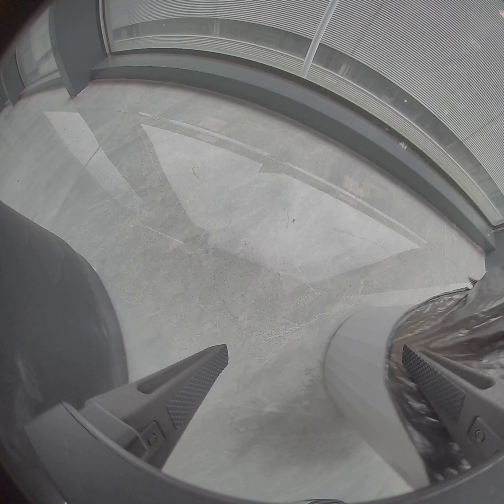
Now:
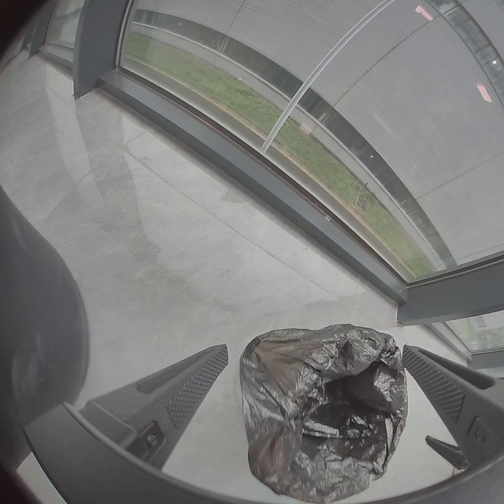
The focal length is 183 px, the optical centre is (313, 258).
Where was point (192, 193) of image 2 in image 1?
[227, 135]
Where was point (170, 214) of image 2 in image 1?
[204, 162]
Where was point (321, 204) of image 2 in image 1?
[391, 128]
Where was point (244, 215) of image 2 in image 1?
[301, 149]
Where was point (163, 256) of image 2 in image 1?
[203, 215]
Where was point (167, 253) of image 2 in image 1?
[207, 209]
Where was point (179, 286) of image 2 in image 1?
[231, 250]
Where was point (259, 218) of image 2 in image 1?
[320, 152]
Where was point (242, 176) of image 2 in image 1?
[287, 105]
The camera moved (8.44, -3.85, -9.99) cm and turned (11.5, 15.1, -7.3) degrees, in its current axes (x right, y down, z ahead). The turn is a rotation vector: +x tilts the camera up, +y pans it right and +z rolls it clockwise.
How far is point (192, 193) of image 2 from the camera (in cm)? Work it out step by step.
In image 1: (227, 135)
Lens distortion: too large to triangulate
Depth ≈ 36.7 cm
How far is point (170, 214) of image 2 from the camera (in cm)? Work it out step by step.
In image 1: (204, 162)
Lens distortion: too large to triangulate
Depth ≈ 32.6 cm
